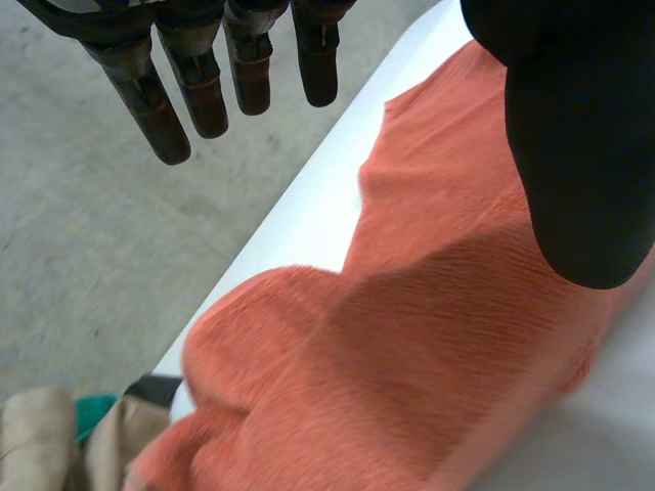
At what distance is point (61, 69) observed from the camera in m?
0.566

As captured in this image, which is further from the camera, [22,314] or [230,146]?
[230,146]

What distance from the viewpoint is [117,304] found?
1.967 feet

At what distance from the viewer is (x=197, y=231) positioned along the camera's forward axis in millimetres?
657

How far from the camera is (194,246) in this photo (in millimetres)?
656

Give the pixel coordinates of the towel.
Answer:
(409,358)

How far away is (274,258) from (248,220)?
0.612 feet

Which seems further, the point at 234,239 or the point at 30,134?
the point at 234,239

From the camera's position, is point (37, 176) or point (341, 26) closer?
point (37, 176)

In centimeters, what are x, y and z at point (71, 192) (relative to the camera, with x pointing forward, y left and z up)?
(57.1, 36.8, 8.0)

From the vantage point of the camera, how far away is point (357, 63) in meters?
0.815

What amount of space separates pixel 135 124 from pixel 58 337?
1.087 ft

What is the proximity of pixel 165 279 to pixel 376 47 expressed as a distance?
62.7cm

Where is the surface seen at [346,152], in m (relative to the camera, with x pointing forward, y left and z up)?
(0.603, -0.027, 0.144)

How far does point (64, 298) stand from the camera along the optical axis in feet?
1.859

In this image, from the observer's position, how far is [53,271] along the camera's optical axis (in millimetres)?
560

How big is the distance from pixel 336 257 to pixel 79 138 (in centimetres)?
44.2

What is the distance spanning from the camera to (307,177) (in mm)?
679
